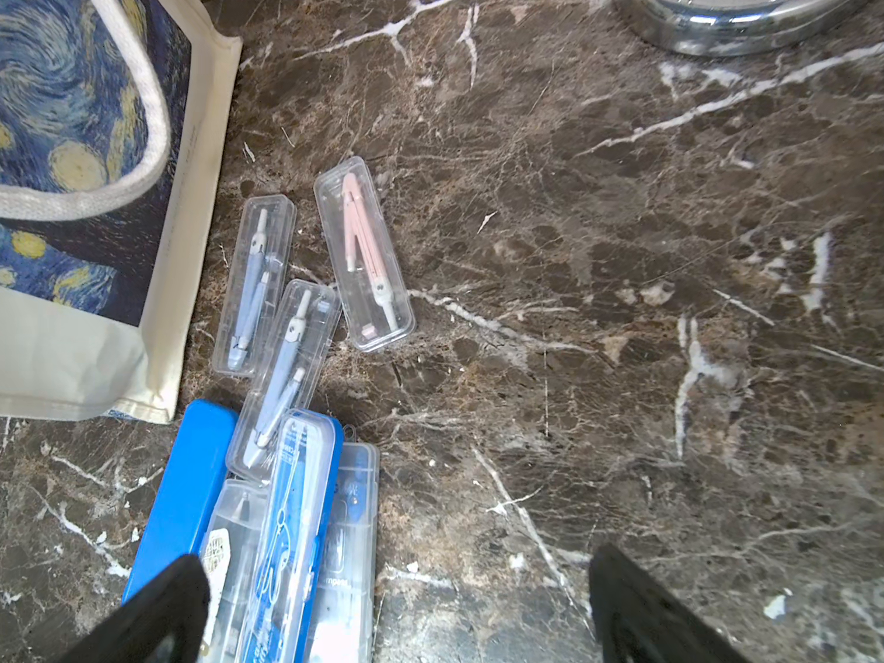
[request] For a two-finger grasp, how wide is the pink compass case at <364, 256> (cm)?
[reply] 4.7 cm.
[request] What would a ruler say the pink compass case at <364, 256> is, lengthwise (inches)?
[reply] 5.5 in.
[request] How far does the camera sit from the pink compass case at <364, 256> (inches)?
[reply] 11.0 in.
